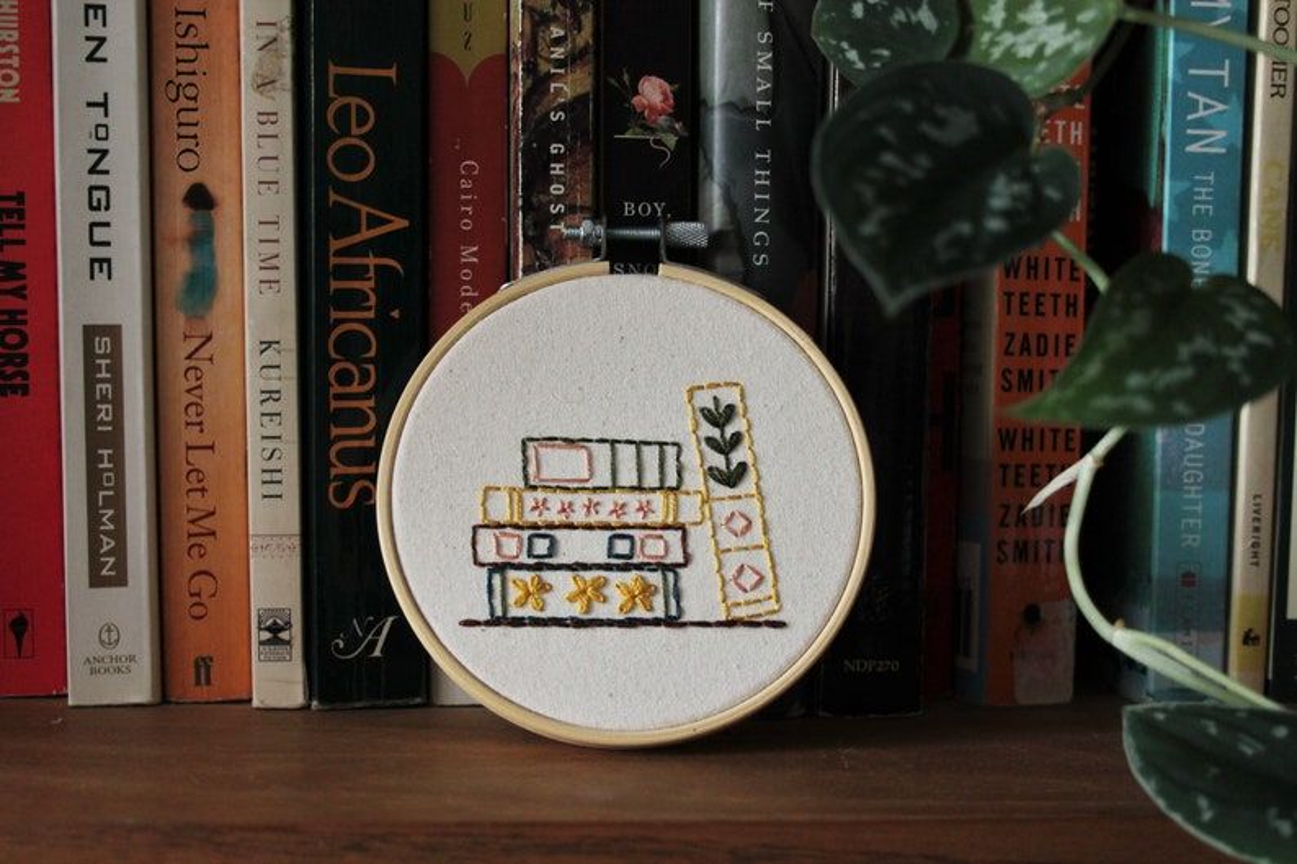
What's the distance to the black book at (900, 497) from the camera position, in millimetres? Its depth is about 530 mm.
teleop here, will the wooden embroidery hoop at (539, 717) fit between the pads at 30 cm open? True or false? True
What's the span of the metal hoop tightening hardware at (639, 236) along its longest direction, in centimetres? It comes to about 3.6 cm.
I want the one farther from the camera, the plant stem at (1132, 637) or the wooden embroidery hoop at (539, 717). The wooden embroidery hoop, I'd say.
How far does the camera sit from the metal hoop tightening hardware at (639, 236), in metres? Approximately 0.519 m.
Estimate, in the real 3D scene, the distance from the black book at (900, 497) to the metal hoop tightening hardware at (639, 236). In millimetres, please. 97 mm
